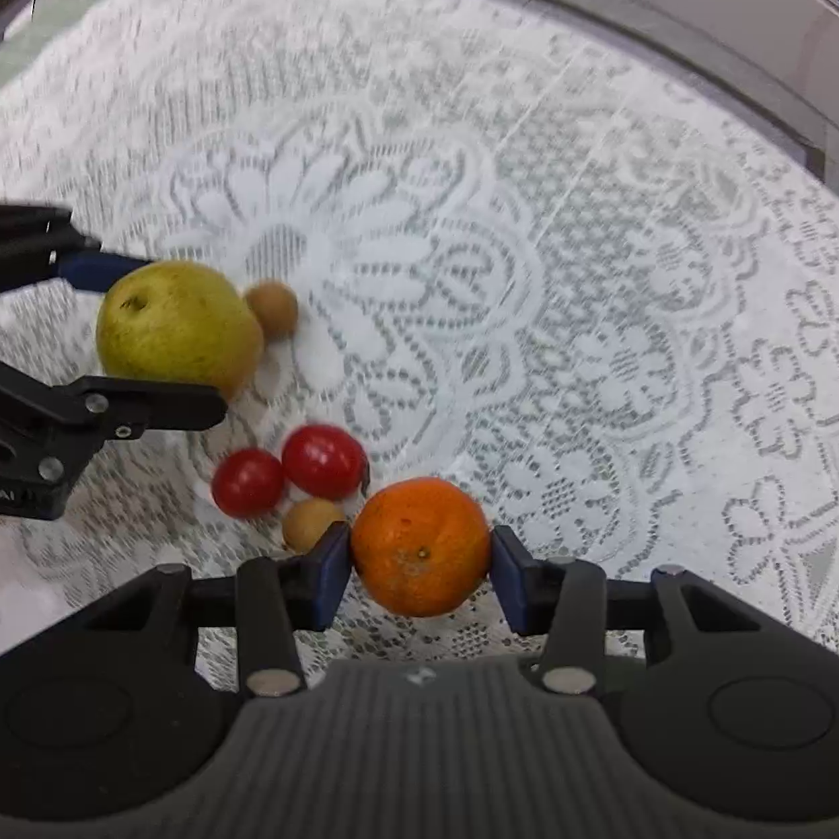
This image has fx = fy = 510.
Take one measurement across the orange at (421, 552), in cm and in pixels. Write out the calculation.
True span ≈ 3.9 cm
Endpoints: (409, 479), (432, 615)
Apparent span = √((432 - 409)² + (615 - 479)²) = 138 px
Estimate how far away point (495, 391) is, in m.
0.224
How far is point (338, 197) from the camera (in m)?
0.249
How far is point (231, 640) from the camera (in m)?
0.199
